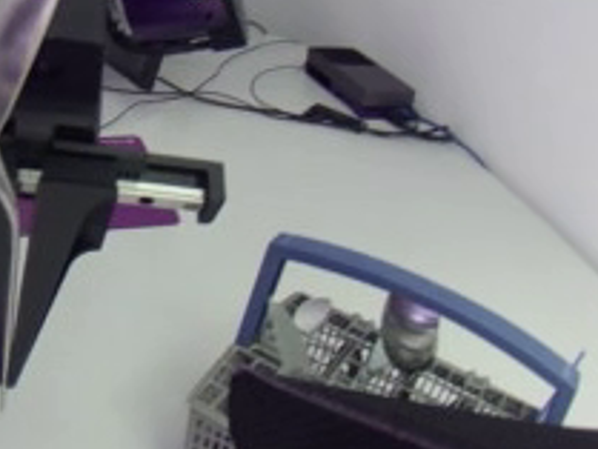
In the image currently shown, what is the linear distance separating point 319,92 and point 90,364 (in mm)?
831

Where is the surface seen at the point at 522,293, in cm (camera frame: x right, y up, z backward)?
(28.8, -8.3, -78.8)

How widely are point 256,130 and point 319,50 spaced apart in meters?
0.351

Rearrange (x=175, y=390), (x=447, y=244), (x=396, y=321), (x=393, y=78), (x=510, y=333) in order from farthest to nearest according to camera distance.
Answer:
(x=393, y=78) → (x=447, y=244) → (x=175, y=390) → (x=396, y=321) → (x=510, y=333)

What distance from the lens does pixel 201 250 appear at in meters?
0.742

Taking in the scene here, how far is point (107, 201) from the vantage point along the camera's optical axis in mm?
240

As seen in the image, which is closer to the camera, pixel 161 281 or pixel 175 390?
pixel 175 390

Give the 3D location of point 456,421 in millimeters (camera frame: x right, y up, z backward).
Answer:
(20, -23, -75)

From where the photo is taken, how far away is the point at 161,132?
0.995m

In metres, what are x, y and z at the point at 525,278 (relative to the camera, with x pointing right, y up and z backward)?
(0.303, -0.068, -0.820)

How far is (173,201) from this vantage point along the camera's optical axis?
0.271m

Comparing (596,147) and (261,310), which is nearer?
(261,310)

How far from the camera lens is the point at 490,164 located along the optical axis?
43.04 inches

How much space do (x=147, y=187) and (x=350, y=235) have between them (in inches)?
22.81

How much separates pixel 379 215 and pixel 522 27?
0.402m

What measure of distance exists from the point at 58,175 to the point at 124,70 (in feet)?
2.712

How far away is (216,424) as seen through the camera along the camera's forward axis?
385 millimetres

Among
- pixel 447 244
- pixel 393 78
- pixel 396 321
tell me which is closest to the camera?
pixel 396 321

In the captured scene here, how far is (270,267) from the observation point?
0.402 meters

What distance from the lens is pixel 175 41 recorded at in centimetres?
29.8

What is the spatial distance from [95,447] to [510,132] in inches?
32.50

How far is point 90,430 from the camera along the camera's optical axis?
49.2cm

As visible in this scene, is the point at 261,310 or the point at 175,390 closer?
the point at 261,310
